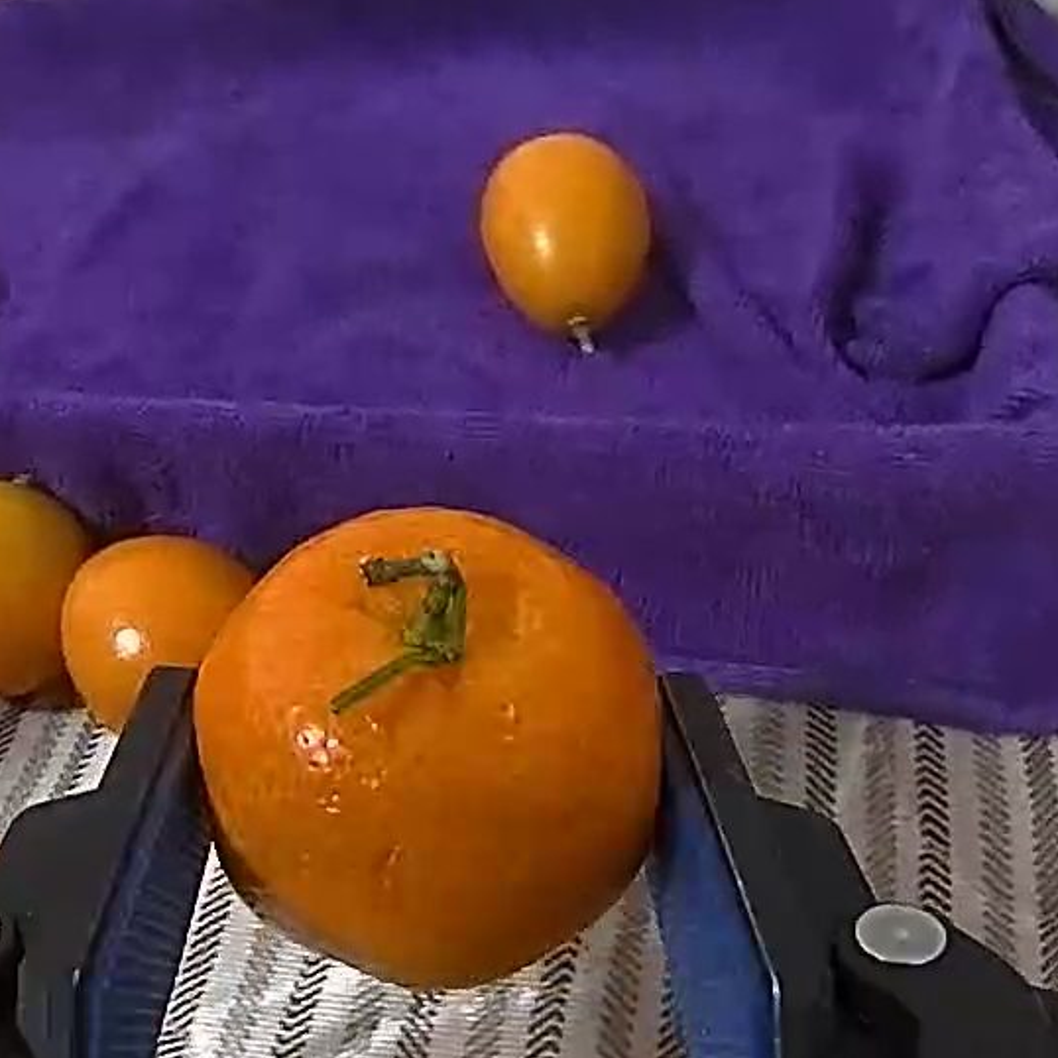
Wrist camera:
Toward the smooth orange citrus fruit at (429,728) in the image: is the purple towel at (856,463) moved up or down?
down

in this photo, which way does the smooth orange citrus fruit at (429,728) have to slide to end up at the purple towel at (856,463): right or left?
right

Which way does the purple towel at (856,463) need to move relative to the camera to reach the smooth orange citrus fruit at (429,728), farther or closer?
closer

If the gripper fingers can only open to 80 mm, is the smooth orange citrus fruit at (429,728) narrow enough to fit between them? Write 1 for yes and 0 for no.
1

